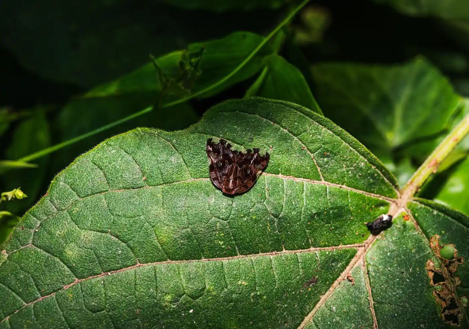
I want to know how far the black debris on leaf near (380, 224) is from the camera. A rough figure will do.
0.10 metres
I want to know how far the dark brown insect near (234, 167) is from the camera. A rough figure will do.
0.10 metres
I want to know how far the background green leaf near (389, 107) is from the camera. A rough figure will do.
0.15 metres
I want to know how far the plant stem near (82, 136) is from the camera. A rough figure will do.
0.11 metres
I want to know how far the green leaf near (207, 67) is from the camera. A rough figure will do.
0.11 metres
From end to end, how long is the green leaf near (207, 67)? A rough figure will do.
0.04 metres
